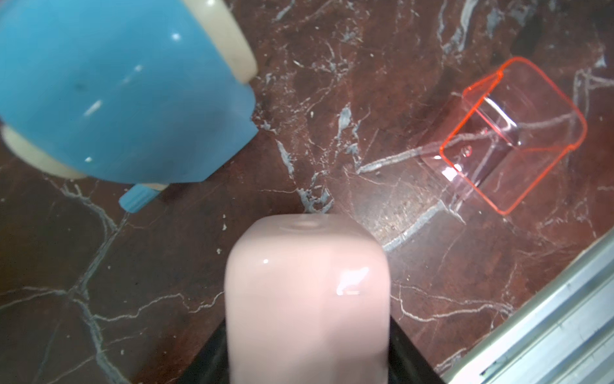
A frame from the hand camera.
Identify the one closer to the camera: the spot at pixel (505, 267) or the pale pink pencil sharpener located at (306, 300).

I'd say the pale pink pencil sharpener located at (306, 300).

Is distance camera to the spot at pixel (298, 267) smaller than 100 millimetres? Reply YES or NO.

YES

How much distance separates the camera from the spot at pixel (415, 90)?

It's about 159 millimetres away.

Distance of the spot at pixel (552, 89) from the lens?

162 millimetres.

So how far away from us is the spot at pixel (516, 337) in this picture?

That's 161 millimetres.

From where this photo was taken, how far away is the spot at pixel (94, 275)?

Roughly 150 millimetres from the viewpoint.

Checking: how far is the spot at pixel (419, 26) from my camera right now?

160 millimetres or so.

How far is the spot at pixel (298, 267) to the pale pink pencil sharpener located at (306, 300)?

The distance is about 10 millimetres.

